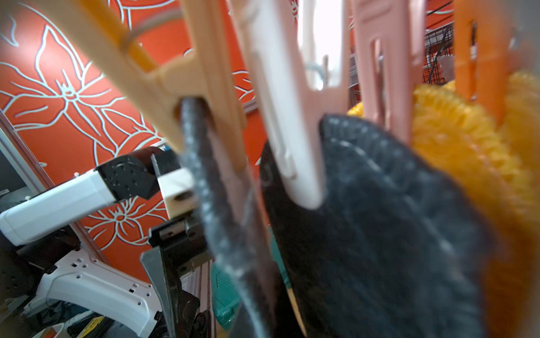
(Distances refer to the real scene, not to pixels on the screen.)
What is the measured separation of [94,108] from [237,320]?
71.3 centimetres

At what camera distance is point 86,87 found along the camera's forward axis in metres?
0.53

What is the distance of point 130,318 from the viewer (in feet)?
1.13

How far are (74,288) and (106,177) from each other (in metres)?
0.19

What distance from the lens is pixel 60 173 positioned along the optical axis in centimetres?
54.7

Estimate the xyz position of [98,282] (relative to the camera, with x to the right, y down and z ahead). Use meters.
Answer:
(-0.293, 0.194, 0.335)

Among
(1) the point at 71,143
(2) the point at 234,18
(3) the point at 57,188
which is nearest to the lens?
(2) the point at 234,18

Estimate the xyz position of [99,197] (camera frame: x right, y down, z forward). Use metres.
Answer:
(-0.274, 0.051, 0.315)

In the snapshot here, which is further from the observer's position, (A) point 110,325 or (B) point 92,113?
(A) point 110,325

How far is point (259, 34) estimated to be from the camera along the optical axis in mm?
47

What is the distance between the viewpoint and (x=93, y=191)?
1.023 ft

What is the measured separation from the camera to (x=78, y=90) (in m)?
0.53

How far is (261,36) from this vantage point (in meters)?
0.05

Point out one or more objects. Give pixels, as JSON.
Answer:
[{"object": "clothespins", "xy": [204, 87]}]

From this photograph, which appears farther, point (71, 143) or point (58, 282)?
point (71, 143)

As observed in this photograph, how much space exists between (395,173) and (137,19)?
0.74 meters

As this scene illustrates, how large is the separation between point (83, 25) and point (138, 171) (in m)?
0.30

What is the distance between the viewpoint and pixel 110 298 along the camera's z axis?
0.34 m
